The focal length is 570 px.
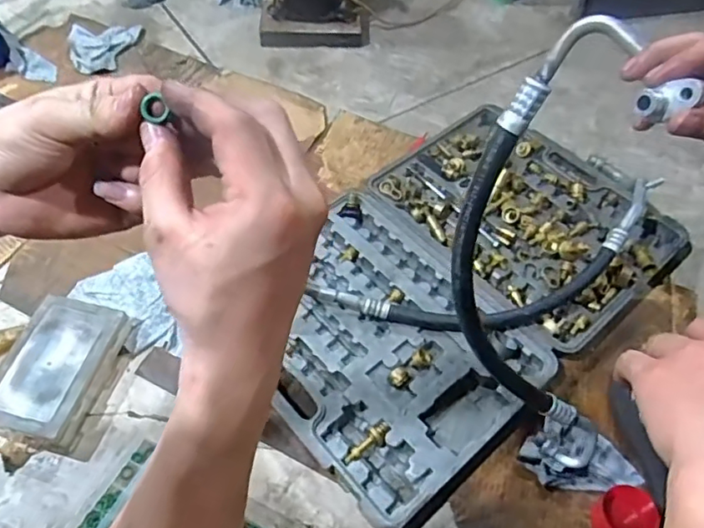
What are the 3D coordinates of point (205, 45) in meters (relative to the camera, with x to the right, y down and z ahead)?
(-0.334, -0.499, 1.303)

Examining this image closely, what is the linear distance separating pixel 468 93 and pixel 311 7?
0.41 metres

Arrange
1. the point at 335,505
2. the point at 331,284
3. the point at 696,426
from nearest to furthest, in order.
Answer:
1. the point at 696,426
2. the point at 335,505
3. the point at 331,284

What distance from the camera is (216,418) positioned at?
0.27 meters

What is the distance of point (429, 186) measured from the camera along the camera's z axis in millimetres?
995

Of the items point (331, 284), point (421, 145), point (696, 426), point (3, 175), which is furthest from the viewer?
point (421, 145)

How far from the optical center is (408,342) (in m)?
0.82

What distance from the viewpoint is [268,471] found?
0.75m

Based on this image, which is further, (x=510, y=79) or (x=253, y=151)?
(x=510, y=79)

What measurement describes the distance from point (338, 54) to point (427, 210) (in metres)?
0.54

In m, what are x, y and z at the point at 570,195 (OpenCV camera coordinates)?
(0.382, -0.120, 0.986)

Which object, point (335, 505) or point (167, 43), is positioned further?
point (167, 43)

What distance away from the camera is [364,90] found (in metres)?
1.22

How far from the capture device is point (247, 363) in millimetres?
274

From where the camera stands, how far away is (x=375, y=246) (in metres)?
0.93

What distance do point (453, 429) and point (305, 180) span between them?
0.59m

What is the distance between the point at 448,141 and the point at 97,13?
3.074 feet

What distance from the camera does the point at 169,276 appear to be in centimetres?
25.3

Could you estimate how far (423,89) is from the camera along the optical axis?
122.0 centimetres

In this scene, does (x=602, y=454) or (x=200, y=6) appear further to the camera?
(x=200, y=6)

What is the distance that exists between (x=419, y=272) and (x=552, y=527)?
404mm

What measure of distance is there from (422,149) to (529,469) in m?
0.59

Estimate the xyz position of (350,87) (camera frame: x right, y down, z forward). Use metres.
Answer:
(-0.003, -0.378, 1.216)
